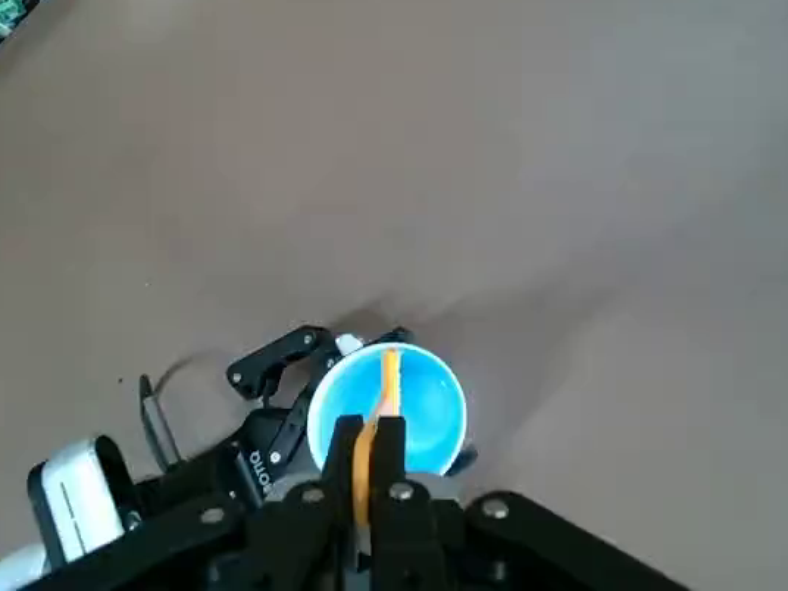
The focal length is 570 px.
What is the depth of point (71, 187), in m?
0.447
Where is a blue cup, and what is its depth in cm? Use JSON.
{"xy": [350, 388], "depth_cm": 28.8}
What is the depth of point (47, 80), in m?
0.463
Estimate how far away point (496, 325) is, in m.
0.354
